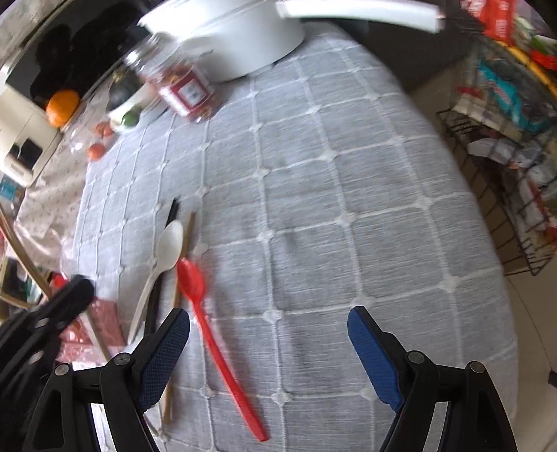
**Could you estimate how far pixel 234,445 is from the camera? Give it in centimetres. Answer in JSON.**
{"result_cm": 14.0}

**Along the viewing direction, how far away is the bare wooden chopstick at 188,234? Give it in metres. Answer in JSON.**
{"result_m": 0.239}

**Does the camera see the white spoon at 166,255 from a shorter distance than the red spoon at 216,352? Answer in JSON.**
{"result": false}

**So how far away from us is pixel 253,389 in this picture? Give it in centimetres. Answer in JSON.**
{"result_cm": 16.0}

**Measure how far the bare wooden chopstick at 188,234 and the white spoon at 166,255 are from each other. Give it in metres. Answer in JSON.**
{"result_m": 0.033}

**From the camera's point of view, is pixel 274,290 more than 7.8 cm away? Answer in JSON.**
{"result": true}

